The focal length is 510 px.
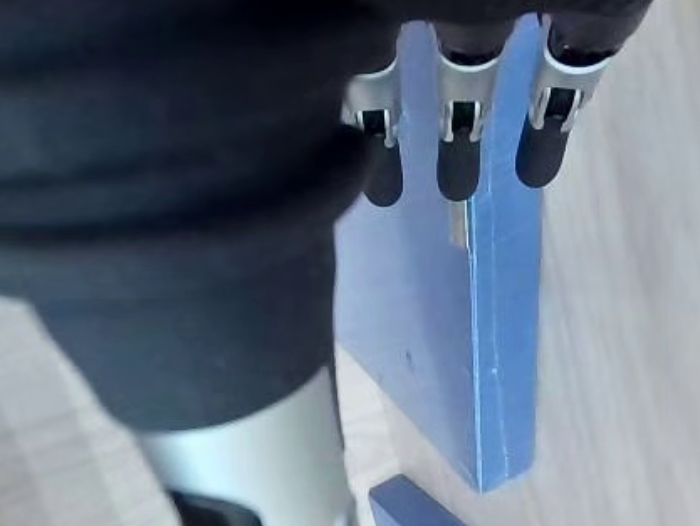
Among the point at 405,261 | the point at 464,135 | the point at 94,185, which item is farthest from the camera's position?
the point at 405,261

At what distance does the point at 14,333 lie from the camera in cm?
38.8

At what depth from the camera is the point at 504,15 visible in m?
0.068

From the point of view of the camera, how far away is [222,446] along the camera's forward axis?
6.3cm

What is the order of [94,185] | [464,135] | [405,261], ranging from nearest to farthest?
[94,185]
[464,135]
[405,261]

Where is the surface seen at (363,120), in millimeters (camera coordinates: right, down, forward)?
(4, -36, 131)

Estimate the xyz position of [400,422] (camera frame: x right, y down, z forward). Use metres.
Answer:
(0.042, 0.134, 0.415)

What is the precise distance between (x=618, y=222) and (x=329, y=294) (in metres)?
0.140

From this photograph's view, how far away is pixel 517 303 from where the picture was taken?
8.47 inches

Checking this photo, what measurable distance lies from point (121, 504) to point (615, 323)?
1.310 ft

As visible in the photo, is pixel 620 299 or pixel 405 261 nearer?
pixel 620 299

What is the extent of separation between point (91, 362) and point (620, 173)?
16.2cm

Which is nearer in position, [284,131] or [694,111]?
[284,131]

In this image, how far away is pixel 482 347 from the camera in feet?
0.725

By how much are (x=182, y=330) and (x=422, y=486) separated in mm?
391

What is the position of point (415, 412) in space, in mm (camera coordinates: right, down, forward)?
(39, 90, 298)

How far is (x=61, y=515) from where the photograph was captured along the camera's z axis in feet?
1.296

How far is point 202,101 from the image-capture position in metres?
0.050

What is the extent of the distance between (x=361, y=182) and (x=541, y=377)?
0.638 ft

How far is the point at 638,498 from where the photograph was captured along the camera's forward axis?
0.190m

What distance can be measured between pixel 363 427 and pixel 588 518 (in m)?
0.259

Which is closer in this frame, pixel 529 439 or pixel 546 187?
pixel 546 187

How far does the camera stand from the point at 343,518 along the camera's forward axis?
73 millimetres
